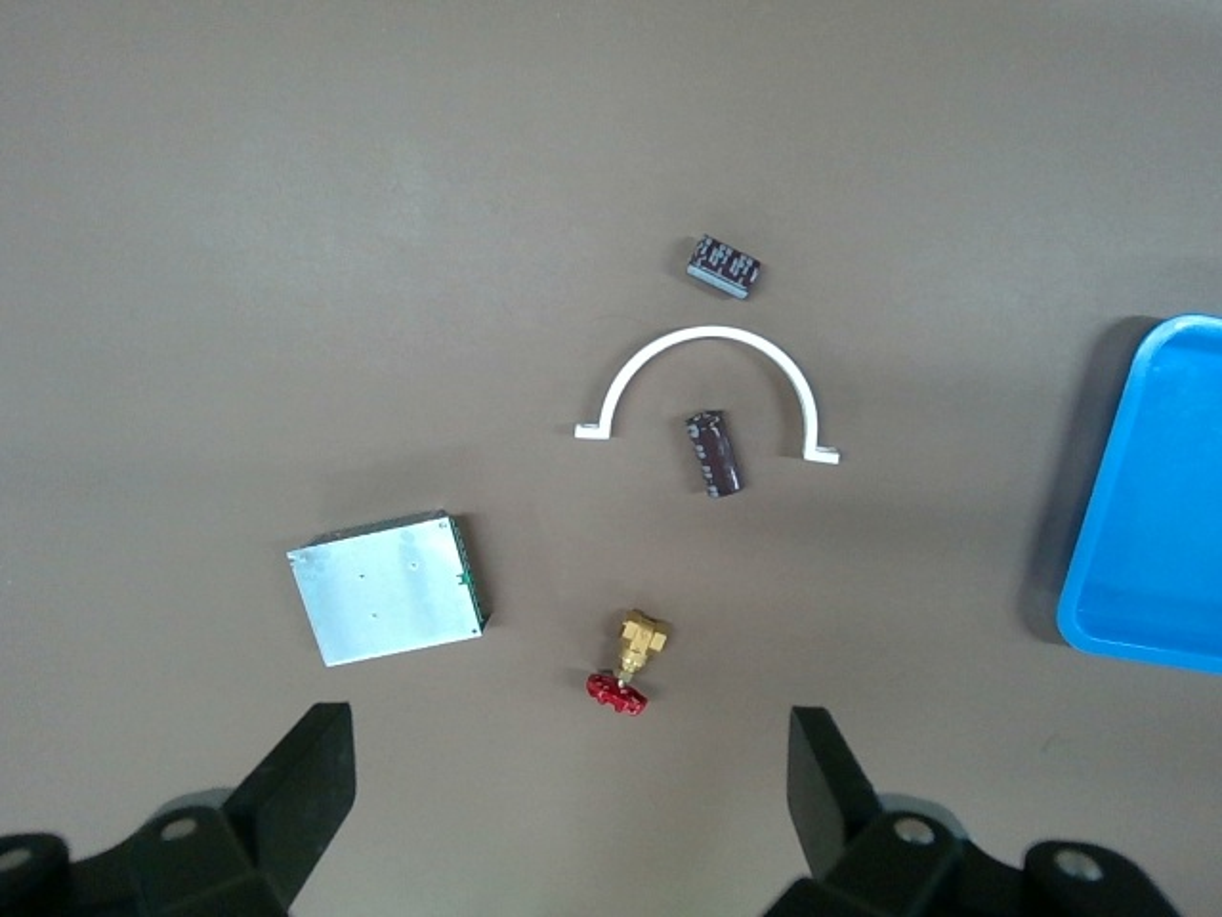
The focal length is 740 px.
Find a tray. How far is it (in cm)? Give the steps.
Location: (1142, 581)
Edge pixels: (1139, 348), (1139, 660)
Size in the image = 660 − 348 = 312 px
True size ≈ 24.2 cm
Depth = focal length × true size / size in the image = 740 × 24.2 / 312 = 57.4 cm
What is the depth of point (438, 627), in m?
0.571
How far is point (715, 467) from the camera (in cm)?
55.5
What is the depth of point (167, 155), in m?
0.539
